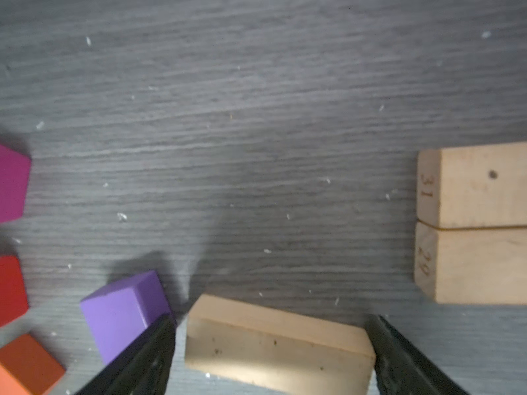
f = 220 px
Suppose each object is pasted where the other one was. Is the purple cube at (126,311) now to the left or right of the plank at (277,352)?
Right
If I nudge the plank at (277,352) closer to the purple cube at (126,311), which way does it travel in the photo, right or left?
Left
